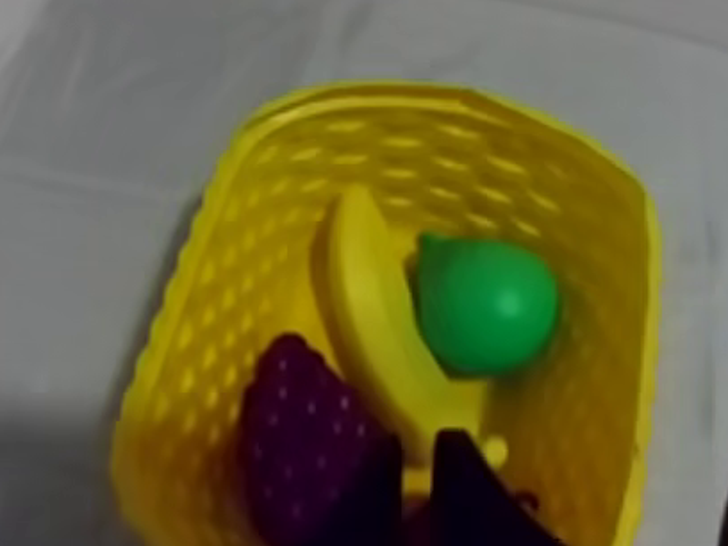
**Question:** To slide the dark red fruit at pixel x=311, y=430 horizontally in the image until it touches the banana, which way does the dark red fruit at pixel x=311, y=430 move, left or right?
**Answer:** Right

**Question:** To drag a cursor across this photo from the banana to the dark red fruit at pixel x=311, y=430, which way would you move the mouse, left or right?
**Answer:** Left

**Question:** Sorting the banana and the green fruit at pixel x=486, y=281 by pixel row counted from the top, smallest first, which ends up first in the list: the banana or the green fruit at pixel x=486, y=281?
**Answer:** The green fruit

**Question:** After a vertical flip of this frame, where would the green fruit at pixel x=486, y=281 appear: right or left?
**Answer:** Right

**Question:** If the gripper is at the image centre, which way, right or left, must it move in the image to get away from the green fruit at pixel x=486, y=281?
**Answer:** Left

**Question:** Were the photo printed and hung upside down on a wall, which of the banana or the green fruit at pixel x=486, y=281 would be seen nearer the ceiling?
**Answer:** The banana

